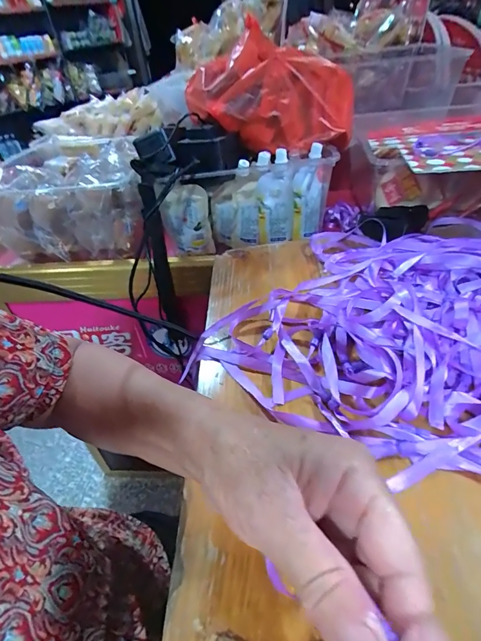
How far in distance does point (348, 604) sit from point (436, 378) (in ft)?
0.692

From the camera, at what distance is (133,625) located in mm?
285

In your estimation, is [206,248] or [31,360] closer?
[31,360]

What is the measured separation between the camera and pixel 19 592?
0.210m

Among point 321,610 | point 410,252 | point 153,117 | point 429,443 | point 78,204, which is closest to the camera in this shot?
point 321,610

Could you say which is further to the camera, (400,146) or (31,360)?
(400,146)

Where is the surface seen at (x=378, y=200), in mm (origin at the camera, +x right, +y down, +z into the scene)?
(228, -198, 605)

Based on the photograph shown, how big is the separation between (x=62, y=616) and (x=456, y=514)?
264 millimetres

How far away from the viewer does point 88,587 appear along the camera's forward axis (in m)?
0.265

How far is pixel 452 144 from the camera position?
1.698 feet

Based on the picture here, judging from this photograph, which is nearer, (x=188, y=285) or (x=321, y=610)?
(x=321, y=610)

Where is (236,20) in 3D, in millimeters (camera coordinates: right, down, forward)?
(-10, -740, 900)

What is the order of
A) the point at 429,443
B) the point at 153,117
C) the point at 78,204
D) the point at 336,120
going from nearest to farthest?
the point at 429,443
the point at 336,120
the point at 78,204
the point at 153,117

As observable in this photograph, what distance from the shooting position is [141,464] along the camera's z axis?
0.584m

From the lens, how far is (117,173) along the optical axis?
0.609 m

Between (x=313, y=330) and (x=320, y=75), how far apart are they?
0.396 meters

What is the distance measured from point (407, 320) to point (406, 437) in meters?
0.107

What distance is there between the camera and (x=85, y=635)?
0.821 ft

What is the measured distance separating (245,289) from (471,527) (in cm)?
31.5

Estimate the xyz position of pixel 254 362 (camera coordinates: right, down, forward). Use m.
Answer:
(0.013, 0.041, 0.354)

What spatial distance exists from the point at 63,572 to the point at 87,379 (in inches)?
5.22

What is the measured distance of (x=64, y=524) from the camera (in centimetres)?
25.6

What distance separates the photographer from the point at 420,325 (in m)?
0.316
